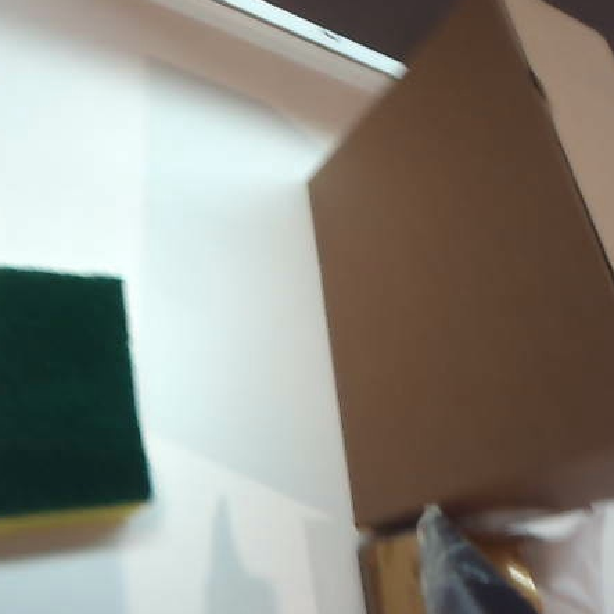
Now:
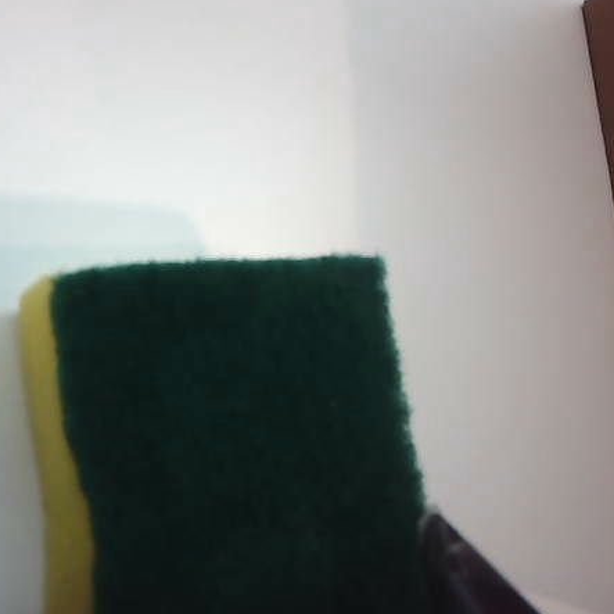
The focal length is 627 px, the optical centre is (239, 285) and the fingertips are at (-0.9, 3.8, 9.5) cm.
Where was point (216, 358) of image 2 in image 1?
[38, 308]
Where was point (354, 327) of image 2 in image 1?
[107, 305]
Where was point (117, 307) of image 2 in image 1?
out of view
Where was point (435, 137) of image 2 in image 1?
[197, 245]
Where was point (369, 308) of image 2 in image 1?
[115, 298]
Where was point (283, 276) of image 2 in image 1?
[73, 280]
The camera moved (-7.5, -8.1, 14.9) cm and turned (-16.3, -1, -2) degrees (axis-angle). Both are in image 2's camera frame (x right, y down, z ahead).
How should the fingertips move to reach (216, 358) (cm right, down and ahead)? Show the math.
In image 1: (38, 308)
Lens distortion: small
Without the rotation = (38, 308) rotated by (16.3, 1, 2) degrees = (46, 120)
Disparity in y = 120 - 358 = -238 px
Pixels from centre = 120 - 285 = -165 px
Depth = (focal length × move down - pixels from centre × move ahead) / disparity = (627 × (-8.1) - (-165) × 14.9) / (-238) = (-5078.7 - (-2458.5)) / (-238) = -2620.2 / (-238) = 11.0 cm
Right of the camera = (x - centre x) × depth / focal length = (216 - 239) × 11.0 / 627 = -0.4 cm
Down from the camera = (y - centre y) × depth / focal length = (358 - 285) × 11.0 / 627 = 1.3 cm
Offset = (right, down, depth) - fingertips = (-0.4, 1.3, 11.0) - (-0.9, 3.8, 9.5) = (0.5, -2.5, 1.5) cm
Would the fingertips close on that exact spot? no
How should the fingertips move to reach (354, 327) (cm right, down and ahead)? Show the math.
In image 1: (107, 305)
Lens distortion: small
Without the rotation = (107, 305) rotated by (16.3, 1, 2) degrees = (117, 119)
Disparity in x = 117 - 354 = -237 px
Pixels from centre = 117 - 239 = -122 px
Depth = (focal length × move right - pixels from centre × move ahead) / disparity = (627 × (-7.5) - (-122) × 14.9) / (-237) = (-4702.5 - (-1817.8)) / (-237) = -2884.7 / (-237) = 12.2 cm
Right of the camera = (x - centre x) × depth / focal length = (354 - 239) × 12.2 / 627 = 2.2 cm
Down from the camera = (y - centre y) × depth / focal length = (327 - 285) × 12.2 / 627 = 0.8 cm
Offset = (right, down, depth) - fingertips = (2.2, 0.8, 12.2) - (-0.9, 3.8, 9.5) = (3.1, -3.0, 2.7) cm
Would the fingertips close on that exact spot? no
